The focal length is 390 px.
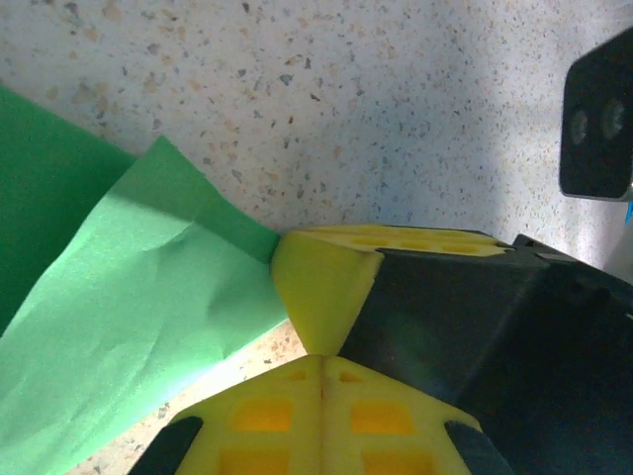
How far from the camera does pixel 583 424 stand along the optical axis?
81 mm

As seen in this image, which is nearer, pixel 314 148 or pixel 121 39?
pixel 121 39

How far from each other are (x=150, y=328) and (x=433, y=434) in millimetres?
71

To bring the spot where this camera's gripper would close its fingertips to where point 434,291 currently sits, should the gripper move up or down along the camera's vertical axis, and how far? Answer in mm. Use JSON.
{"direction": "up", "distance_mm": 22}

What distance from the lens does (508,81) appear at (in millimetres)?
205

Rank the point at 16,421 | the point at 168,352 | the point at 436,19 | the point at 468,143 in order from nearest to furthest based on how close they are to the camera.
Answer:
the point at 16,421, the point at 168,352, the point at 436,19, the point at 468,143

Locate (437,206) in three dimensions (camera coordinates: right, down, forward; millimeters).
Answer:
(57, -14, 180)

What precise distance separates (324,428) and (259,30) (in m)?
0.10

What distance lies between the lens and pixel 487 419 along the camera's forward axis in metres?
0.09

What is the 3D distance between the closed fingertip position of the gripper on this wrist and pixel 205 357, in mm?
37

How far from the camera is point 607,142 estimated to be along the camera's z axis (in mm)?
102

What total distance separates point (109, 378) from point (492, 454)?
84 millimetres

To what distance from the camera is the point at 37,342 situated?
0.265ft

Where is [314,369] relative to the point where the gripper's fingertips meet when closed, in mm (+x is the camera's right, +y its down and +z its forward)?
(-2, -6, -11)

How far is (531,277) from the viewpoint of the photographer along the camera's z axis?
0.08 m

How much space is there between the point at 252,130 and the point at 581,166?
0.10 meters

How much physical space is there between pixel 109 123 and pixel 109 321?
4.6cm

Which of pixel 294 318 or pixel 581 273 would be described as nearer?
pixel 581 273

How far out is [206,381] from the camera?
0.373ft

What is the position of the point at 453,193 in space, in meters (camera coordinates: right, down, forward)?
(0.067, -0.021, 0.187)

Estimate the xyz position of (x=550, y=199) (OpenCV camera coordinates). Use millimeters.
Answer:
(169, -27, 276)

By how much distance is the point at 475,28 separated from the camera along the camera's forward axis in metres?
0.17

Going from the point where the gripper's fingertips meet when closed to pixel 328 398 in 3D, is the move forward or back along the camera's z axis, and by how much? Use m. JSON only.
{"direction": "back", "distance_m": 0.022}

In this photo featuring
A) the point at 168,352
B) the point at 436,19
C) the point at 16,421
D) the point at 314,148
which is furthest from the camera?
the point at 436,19

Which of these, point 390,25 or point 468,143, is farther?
point 468,143

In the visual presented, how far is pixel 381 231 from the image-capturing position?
126mm

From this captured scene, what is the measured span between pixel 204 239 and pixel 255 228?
1.7 cm
